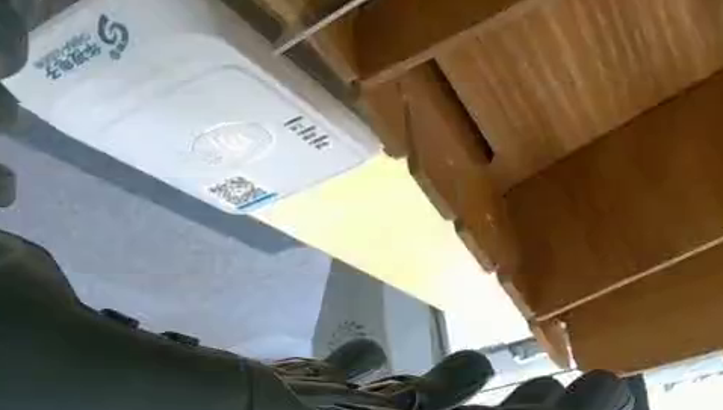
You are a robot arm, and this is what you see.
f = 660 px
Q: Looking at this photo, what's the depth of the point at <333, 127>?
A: About 0.266 m
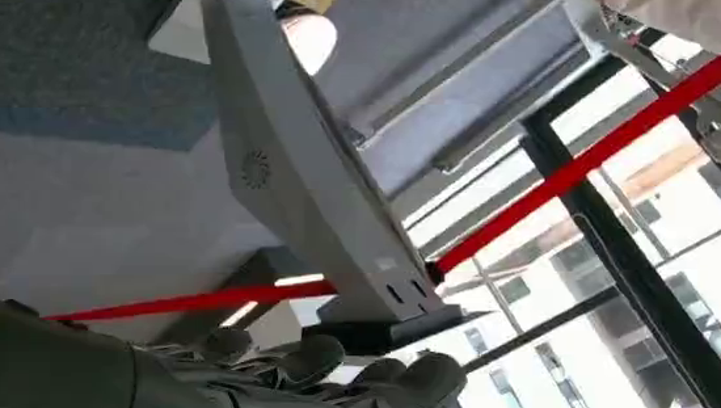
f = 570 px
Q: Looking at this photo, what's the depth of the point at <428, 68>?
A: About 2.507 m
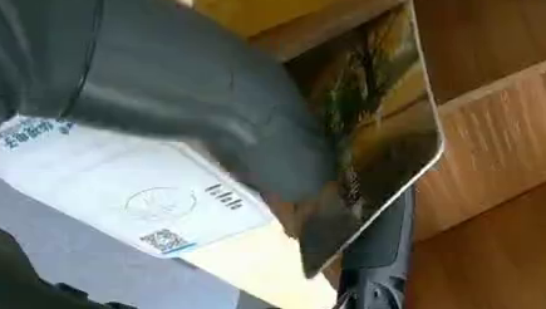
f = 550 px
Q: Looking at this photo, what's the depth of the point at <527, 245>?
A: About 0.186 m
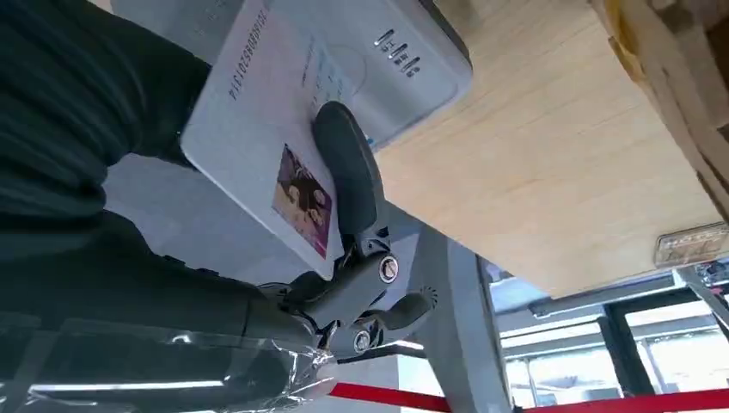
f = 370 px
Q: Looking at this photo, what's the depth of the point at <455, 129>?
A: About 0.218 m
